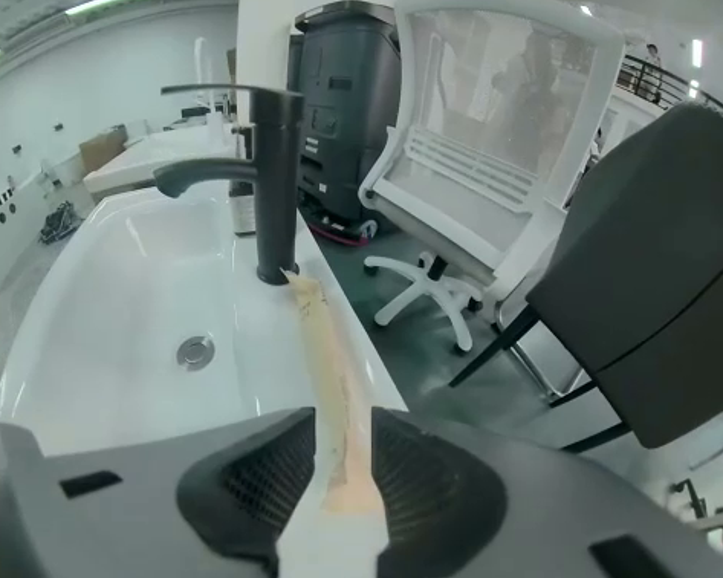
Operator: Need the closer of the faucet at column 271, row 187 and point column 385, row 201 to the camera.
Robot: The faucet at column 271, row 187
Operator: Which is more close to camera, point column 515, row 346 or point column 543, row 211?
Robot: Point column 543, row 211
Operator: camera to point column 376, row 110 distance pls
[mm] No need to be exact.
Robot: Roughly 762 millimetres
Operator: does point column 460, row 201 sit further than 340 millimetres away from the lens
Robot: Yes
Operator: Please determine whether point column 324, row 265 is closer to the camera than point column 499, row 243.
Robot: Yes
Operator: What's the distance between point column 543, row 211 and the faucet at column 271, row 187, in mm? No need to be exact.
Robot: Roughly 479 millimetres
